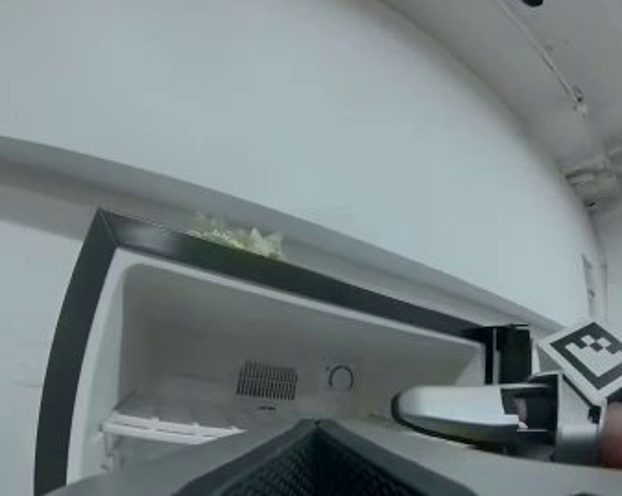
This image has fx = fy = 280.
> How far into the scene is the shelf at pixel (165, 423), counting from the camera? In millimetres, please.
Roughly 169 millimetres.
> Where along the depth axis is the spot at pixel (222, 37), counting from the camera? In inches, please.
Roughly 28.3 inches.
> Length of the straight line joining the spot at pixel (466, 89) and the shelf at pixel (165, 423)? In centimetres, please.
Roughly 182.6 centimetres.
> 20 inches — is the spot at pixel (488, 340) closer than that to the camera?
Yep.
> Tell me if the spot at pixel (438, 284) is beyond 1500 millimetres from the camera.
Nope.
